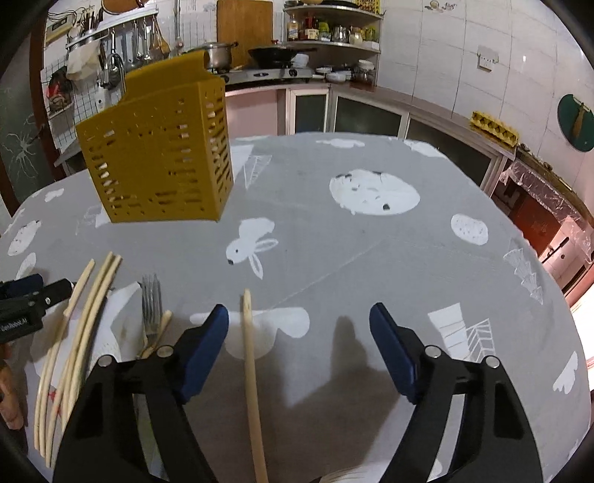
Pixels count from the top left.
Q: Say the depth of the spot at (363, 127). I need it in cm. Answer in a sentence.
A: The spot at (363, 127) sits 119.3 cm from the camera.
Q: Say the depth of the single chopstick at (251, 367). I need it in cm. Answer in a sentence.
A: The single chopstick at (251, 367) sits 12.1 cm from the camera.
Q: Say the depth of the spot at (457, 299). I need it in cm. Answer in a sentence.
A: The spot at (457, 299) sits 15.3 cm from the camera.
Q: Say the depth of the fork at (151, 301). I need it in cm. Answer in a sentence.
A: The fork at (151, 301) sits 14.6 cm from the camera.
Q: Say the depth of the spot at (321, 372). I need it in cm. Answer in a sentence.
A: The spot at (321, 372) sits 12.0 cm from the camera.
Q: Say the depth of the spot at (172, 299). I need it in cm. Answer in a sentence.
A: The spot at (172, 299) sits 15.0 cm from the camera.
